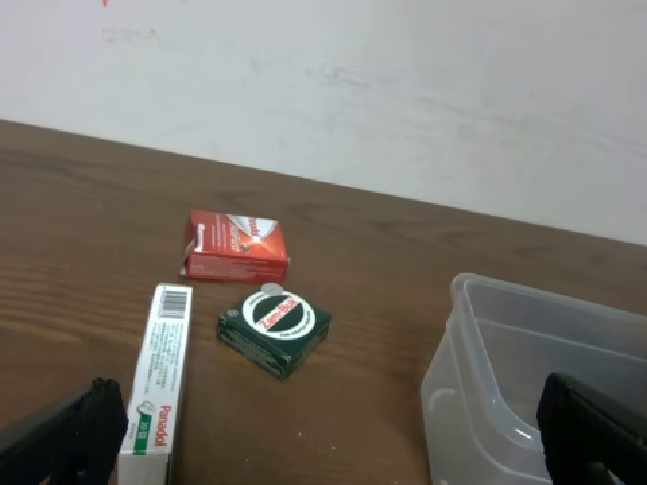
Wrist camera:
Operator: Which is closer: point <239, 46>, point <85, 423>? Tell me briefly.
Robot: point <85, 423>
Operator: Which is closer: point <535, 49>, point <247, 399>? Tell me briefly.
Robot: point <247, 399>
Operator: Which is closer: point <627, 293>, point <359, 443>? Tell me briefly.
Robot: point <359, 443>
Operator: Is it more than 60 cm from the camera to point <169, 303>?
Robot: No.
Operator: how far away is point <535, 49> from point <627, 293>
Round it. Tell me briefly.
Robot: About 33 cm.
